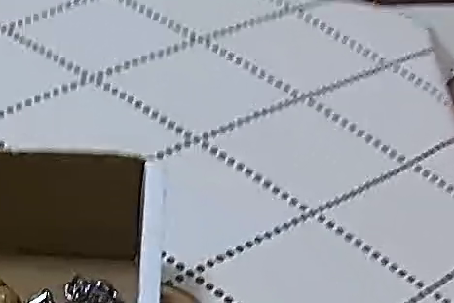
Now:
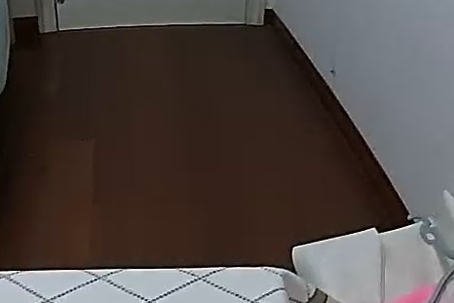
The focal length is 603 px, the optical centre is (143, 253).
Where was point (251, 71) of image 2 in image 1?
out of view
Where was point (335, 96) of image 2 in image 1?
out of view
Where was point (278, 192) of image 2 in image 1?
out of view
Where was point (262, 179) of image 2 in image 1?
out of view
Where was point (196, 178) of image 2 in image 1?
out of view
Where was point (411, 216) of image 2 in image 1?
out of view
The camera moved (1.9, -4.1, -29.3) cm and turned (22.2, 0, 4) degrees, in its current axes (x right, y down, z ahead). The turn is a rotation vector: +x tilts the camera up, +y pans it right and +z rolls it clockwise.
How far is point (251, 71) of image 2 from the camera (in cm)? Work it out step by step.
Same point in image 1: out of view, so can't triangulate
Depth ≈ 204.1 cm
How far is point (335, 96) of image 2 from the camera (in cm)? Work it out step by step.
Same point in image 1: out of view, so can't triangulate
Depth ≈ 172.4 cm
